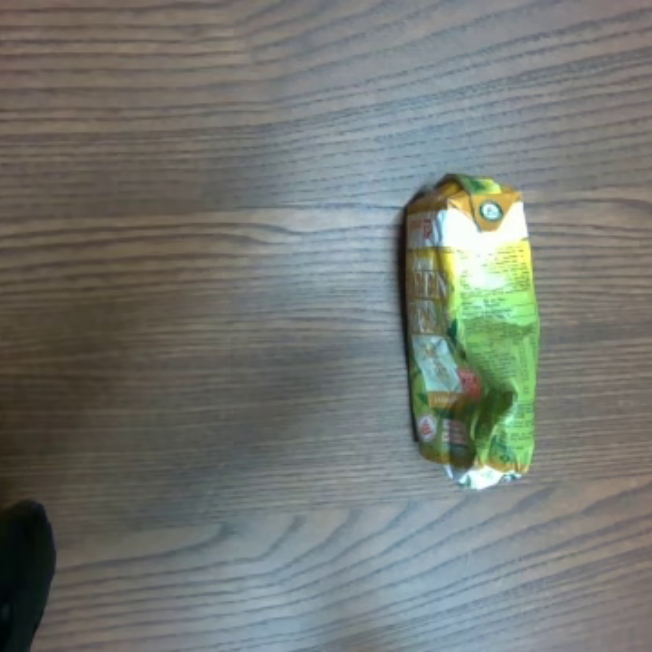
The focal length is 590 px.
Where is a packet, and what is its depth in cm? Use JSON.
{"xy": [471, 308], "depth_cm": 25.8}
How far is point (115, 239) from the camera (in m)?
0.283
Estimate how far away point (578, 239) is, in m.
0.314
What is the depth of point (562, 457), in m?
0.329
